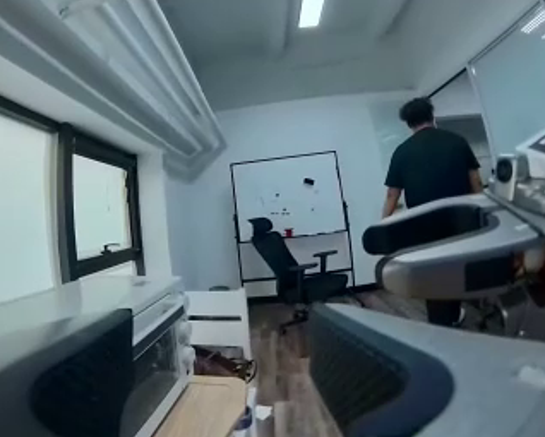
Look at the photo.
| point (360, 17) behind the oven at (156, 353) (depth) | 2.09 metres |
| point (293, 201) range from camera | 2.80 metres |
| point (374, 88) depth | 3.03 metres |
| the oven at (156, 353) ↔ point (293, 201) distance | 2.40 metres |
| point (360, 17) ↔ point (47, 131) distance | 3.46 metres |
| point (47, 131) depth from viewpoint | 1.07 metres |
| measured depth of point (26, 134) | 0.94 metres |
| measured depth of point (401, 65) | 3.06 metres |
